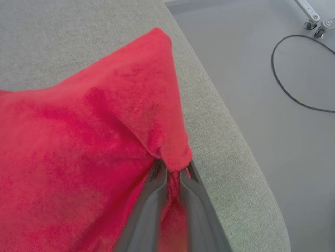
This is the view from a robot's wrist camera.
> Let me know the depth of pixel x=87, y=50. [millimeters] A rough figure will do. Tell me briefly.
Pixel x=87, y=50 appears at a camera distance of 223 mm.
> What depth would a depth sensor at the camera report for pixel x=143, y=21 in millimeters? A rough figure will do. Tell me briefly.
The depth of pixel x=143, y=21 is 259 mm.
> For pixel x=23, y=47 and pixel x=143, y=17, whose distance to the camera is larger? Tell me briefly.
From the camera's viewpoint, the farther of pixel x=23, y=47 and pixel x=143, y=17 is pixel x=143, y=17.
> Pixel x=9, y=18 and pixel x=48, y=17: distance in millimeters? A rough figure will do. Tell me briefly.
The segment joining pixel x=9, y=18 and pixel x=48, y=17 has a length of 50 mm.
> Not the pixel distance, the real one: how far is pixel x=85, y=49 from pixel x=143, y=17 in millimeters? A rough figure will do. Tell me briefly.
Pixel x=143, y=17 lies at a distance from pixel x=85, y=49 of about 99 mm.
> I'd like to know the distance between pixel x=87, y=50 and pixel x=143, y=21. [millimeters] A rough figure will do. Tell me briefly.
Pixel x=87, y=50 and pixel x=143, y=21 are 91 mm apart.
> what depth is pixel x=85, y=49 at
[millimeters] A rough figure will do. Tell me briefly.
The estimated depth of pixel x=85, y=49 from the camera is 223 mm.
> please estimate depth for pixel x=48, y=17
[millimeters] A rough figure will do. Tell me briefly.
The camera sees pixel x=48, y=17 at a depth of 245 mm.
